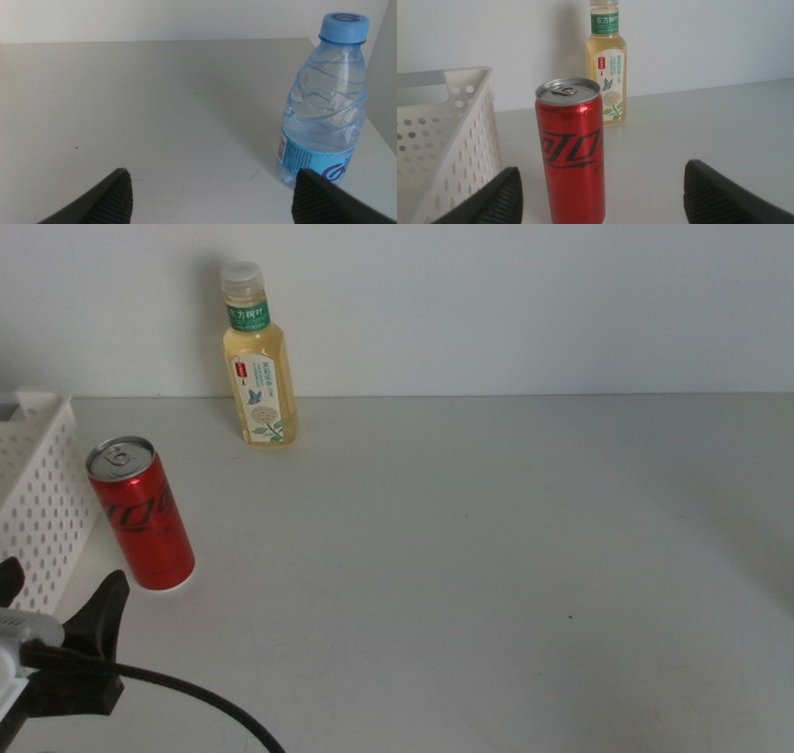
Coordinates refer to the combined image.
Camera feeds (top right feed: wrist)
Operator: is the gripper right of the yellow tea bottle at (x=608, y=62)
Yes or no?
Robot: no
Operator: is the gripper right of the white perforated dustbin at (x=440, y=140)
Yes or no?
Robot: yes
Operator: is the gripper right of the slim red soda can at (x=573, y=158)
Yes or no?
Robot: yes
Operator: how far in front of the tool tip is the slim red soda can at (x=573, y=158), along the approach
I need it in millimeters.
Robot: Looks like 104 mm.
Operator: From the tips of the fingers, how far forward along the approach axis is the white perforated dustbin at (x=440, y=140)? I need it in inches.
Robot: 8.5 in forward.
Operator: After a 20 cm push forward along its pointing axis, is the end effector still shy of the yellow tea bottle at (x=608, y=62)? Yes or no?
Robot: yes
